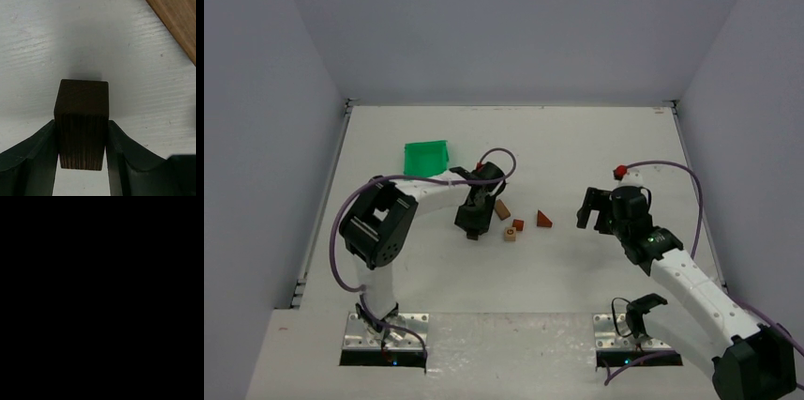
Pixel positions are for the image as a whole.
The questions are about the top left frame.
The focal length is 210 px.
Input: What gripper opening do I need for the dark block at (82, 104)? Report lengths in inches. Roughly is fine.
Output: Roughly 1 inch
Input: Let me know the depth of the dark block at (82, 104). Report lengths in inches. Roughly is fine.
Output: Roughly 5 inches
